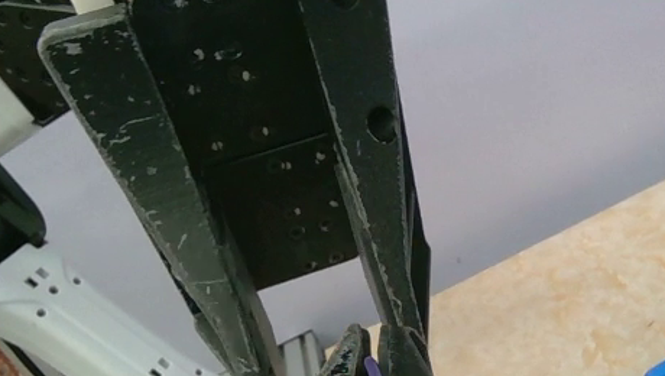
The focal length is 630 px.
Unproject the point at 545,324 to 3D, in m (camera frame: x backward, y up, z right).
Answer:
(-0.619, -0.141, 0.221)

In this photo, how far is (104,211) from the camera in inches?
28.62

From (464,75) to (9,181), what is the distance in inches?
18.84

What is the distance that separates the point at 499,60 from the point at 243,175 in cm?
60.1

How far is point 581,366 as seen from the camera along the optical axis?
0.547 m

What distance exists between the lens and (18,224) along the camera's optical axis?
45.5cm

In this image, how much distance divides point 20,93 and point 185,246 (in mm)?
202

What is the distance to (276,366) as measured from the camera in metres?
0.164

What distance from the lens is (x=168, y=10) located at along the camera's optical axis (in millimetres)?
159

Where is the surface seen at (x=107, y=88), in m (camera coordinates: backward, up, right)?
(-0.154, 0.023, -0.052)

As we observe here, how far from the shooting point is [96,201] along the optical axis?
72.3 cm

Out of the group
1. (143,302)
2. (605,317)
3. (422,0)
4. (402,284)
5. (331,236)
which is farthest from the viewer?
(143,302)

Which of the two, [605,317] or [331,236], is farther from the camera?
[605,317]

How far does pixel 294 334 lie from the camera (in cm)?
81.1

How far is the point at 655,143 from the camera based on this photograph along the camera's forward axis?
0.781 metres

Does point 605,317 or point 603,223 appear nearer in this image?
point 605,317

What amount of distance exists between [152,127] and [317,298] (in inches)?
25.88

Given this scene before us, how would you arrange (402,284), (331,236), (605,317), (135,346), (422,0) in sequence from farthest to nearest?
(422,0) > (605,317) > (135,346) > (331,236) > (402,284)

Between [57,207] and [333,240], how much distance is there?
597 mm

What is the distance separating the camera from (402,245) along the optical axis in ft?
0.514

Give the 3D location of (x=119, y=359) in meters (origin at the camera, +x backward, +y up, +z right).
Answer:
(-0.440, -0.119, -0.147)

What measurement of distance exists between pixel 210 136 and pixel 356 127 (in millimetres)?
43

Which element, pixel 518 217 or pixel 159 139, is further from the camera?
pixel 518 217
